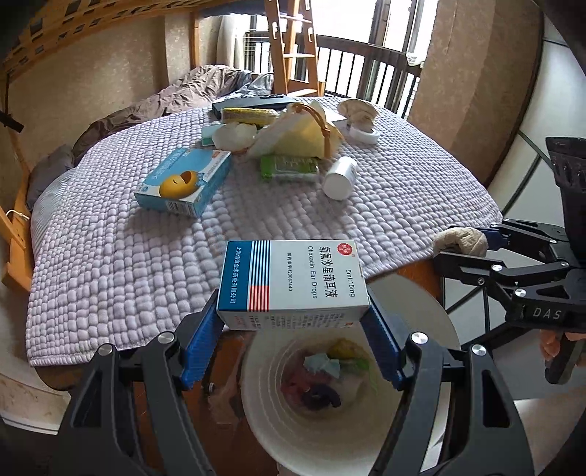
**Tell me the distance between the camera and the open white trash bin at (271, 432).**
17.4cm

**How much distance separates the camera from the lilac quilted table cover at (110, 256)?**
16.0cm

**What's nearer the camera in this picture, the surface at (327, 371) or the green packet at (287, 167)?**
The green packet at (287, 167)

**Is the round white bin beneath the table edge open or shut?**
The bin is open, with some items visible inside.

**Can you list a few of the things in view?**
Medicine box, quilted cover, white bin, ladder, railing

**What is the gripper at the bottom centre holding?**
A box of ear drops

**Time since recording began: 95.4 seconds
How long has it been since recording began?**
95.4 seconds

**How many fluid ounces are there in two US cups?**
Two US cups hold 16 US fluid ounces.

